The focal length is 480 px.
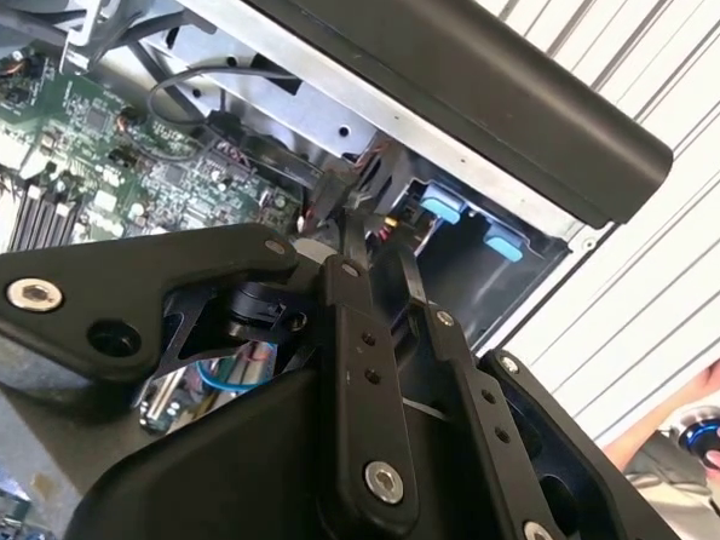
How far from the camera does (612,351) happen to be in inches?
16.38

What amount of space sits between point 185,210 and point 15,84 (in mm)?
132

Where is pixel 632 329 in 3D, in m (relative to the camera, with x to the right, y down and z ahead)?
(0.229, 0.050, 0.404)

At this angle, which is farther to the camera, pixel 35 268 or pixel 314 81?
pixel 314 81

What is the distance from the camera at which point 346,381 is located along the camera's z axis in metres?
0.081

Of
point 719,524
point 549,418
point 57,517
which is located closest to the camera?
point 57,517

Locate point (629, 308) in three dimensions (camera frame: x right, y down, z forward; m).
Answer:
(0.221, 0.031, 0.392)

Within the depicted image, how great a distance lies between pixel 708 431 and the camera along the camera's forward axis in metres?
0.578

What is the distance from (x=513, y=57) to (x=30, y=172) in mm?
334

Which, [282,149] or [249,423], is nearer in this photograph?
[249,423]

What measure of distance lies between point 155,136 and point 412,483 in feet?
1.026

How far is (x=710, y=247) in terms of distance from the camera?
36.3cm

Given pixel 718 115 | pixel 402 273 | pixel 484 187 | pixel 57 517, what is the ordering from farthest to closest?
1. pixel 718 115
2. pixel 484 187
3. pixel 402 273
4. pixel 57 517

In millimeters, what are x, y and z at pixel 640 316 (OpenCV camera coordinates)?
(232, 38, 396)

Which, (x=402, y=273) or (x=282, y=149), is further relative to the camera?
(x=282, y=149)

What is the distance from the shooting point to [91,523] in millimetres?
53

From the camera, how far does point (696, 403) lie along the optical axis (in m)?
0.576

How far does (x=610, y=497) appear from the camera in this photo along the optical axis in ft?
0.288

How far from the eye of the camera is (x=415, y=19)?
0.484 ft

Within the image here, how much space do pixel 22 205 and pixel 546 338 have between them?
16.68 inches

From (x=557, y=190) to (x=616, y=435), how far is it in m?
0.396

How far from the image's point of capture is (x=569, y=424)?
0.350 ft

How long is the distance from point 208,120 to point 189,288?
253mm
